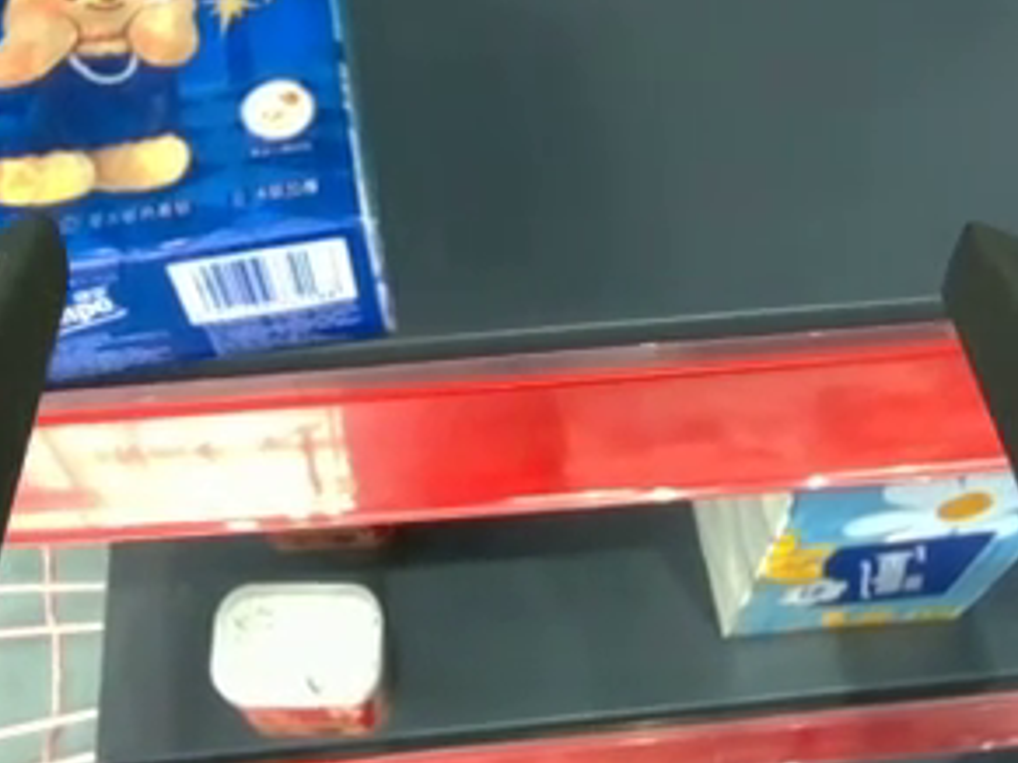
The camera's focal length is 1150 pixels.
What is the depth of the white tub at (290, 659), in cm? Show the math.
True size: about 8.7 cm
Edges: (211, 659), (383, 659)
Size in the image = 383 - 211 = 172 px
Distance = focal length * true size / size in the image = 1150 * 8.7 / 172 = 58.2 cm
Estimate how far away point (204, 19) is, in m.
0.272
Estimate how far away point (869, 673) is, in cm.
64.5
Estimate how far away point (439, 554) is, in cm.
70.1
